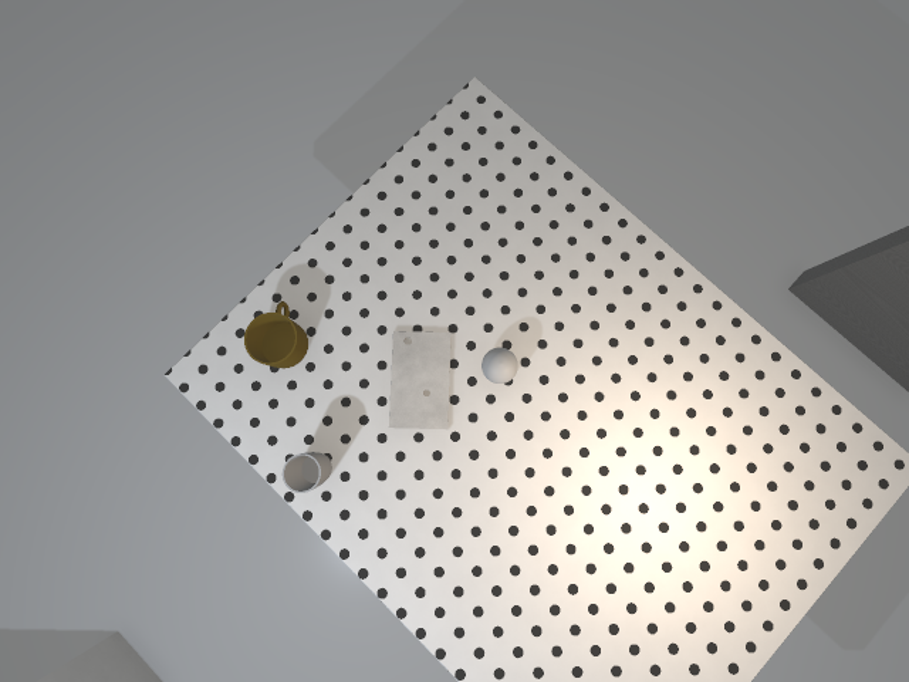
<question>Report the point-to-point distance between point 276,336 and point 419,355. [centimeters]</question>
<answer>~29.3cm</answer>
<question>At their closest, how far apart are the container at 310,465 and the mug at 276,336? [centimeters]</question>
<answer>~17.1cm</answer>
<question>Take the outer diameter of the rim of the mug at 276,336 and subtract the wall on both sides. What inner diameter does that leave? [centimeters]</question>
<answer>~9.2cm</answer>
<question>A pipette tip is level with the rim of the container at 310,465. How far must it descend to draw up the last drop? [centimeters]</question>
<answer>~9.5cm</answer>
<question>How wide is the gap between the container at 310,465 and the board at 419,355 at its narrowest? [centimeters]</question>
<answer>~12.9cm</answer>
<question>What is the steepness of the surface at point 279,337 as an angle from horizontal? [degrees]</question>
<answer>~0°</answer>
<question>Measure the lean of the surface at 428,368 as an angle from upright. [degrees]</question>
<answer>~90°</answer>
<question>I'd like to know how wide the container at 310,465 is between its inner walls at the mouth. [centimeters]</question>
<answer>~6.2cm</answer>
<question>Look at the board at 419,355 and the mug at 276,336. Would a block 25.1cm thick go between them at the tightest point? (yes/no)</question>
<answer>no</answer>
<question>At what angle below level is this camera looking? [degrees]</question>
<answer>~81°</answer>
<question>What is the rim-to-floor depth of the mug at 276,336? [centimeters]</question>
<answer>~7.9cm</answer>
